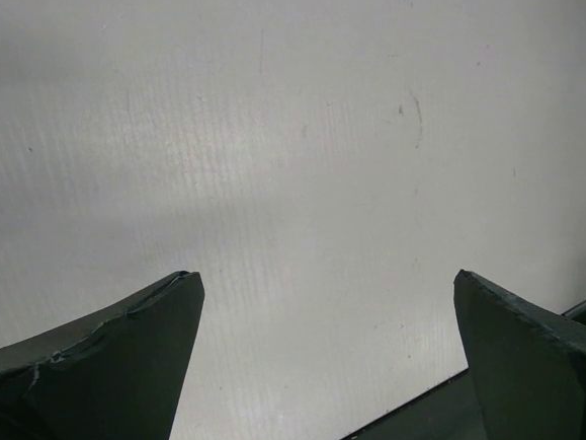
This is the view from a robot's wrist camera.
Prompt: Distance of point (456, 253) from the lens? Report lengths in cm. Answer in a sentence.
Response: Its depth is about 35.6 cm.

Prompt: Between point (456, 253) and point (578, 418), how far is it? Report lengths in cm. Answer in a sentence.
Response: My estimate is 29.9 cm.

Prompt: please estimate depth for point (163, 85)
Report lengths in cm. Tell me briefly.
Response: Looks like 23.3 cm.

